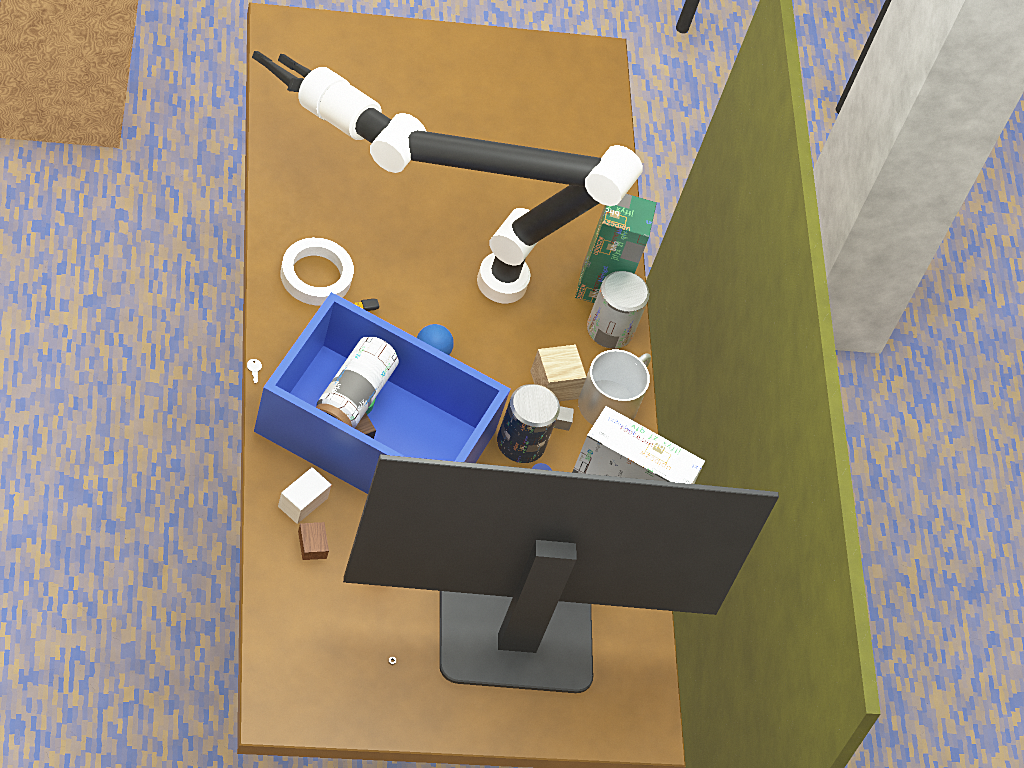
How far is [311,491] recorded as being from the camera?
4.013 metres

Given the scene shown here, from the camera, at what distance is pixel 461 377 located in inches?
161.20

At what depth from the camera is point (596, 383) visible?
4.257 metres

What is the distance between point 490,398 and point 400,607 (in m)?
0.341

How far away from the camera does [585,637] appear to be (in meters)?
4.006

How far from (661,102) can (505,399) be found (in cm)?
187.5

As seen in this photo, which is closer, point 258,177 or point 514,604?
point 514,604

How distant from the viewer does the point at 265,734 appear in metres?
3.837

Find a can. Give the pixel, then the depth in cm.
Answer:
(528, 423), 406.8 cm

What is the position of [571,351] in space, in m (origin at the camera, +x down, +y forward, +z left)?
(-0.049, 4.212, -0.089)

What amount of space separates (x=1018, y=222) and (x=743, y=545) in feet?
7.413

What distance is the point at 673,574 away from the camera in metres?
3.845

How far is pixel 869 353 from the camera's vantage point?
558.1 centimetres

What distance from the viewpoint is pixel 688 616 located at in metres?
4.773

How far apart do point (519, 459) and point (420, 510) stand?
47.1cm

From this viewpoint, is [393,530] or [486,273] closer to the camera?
[393,530]

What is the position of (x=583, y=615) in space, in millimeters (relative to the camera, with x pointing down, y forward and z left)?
(331, 4025, -102)

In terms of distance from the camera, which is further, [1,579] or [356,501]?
[1,579]

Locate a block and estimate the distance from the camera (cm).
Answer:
[304, 495], 400.7 cm
